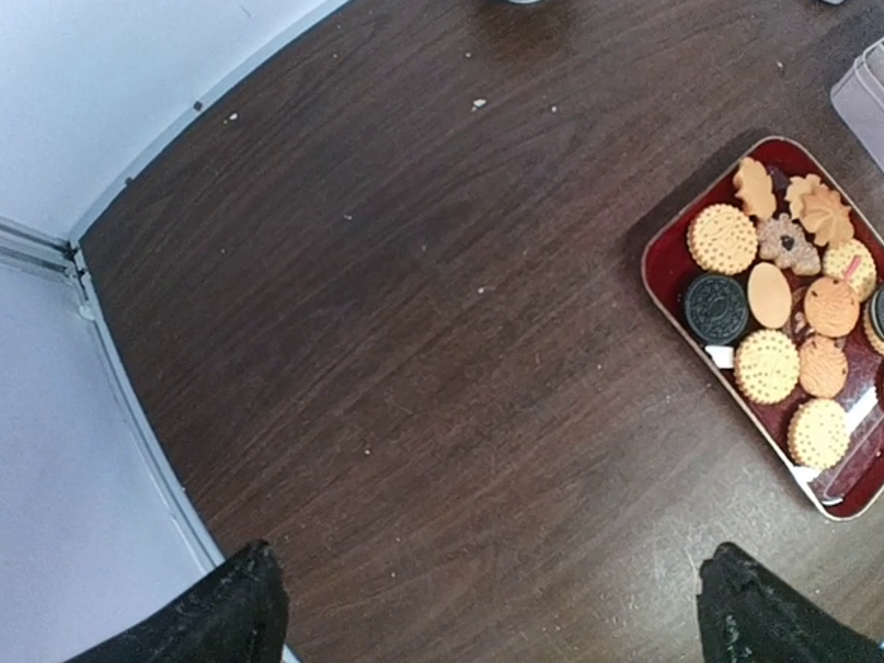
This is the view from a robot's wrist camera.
[request] gripper has to go left to reach the brown cookie seen at column 824, row 364? Answer in JSON.
[reply] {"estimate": false}
[request] What's the fingertip-to-target distance if the target is the red tray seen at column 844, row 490, in mm? Answer in JSON.
[reply] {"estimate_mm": 319}
[request] Estimate the camera's range to the brown cookie seen at column 824, row 364. Report lengths in mm. Answer in JSON.
[reply] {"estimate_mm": 290}
